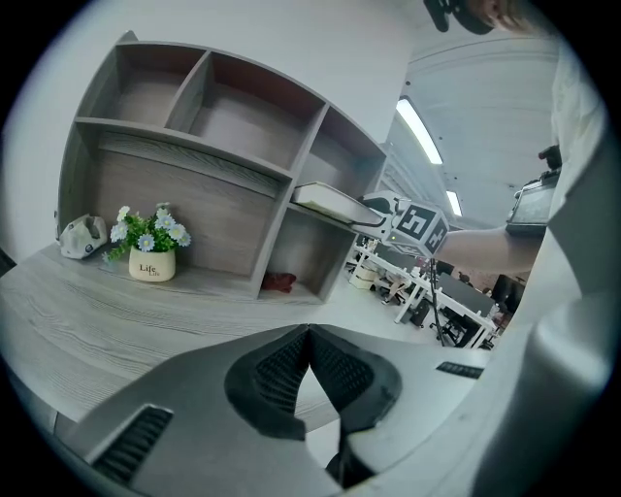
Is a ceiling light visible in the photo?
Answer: Yes, it is.
How far does the camera sit from the spot at (235, 234), in inches?
Answer: ~17 inches
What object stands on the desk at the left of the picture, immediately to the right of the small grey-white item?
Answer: It is a pot of artificial-looking flowers with green foliage.
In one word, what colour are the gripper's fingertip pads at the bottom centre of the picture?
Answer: Black
Estimate the camera's range to the spot at (211, 158). In inches, please.
Answer: ~12 inches
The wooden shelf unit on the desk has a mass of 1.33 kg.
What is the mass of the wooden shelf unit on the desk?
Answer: 1.33 kg
How far away does the book near (331, 200) sit from the point where this was shot, in inches?
Answer: ~12 inches
